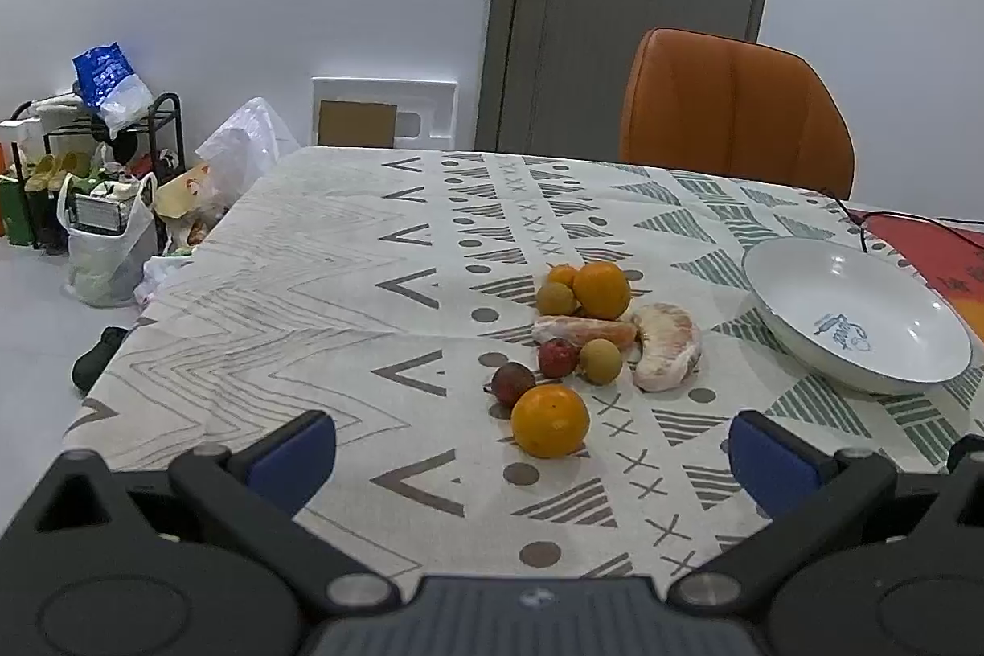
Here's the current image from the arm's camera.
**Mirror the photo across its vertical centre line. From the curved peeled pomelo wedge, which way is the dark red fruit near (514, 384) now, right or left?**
Right

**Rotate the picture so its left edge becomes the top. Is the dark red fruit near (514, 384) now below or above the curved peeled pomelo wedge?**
Above

